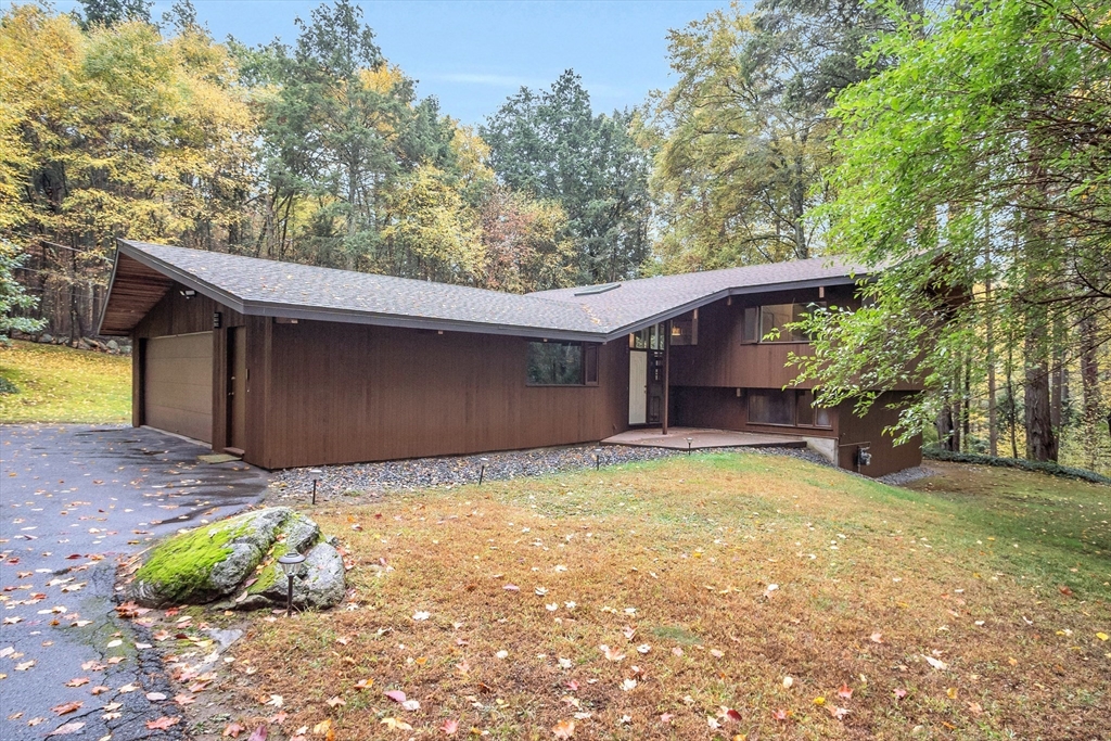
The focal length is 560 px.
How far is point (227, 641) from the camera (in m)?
2.963
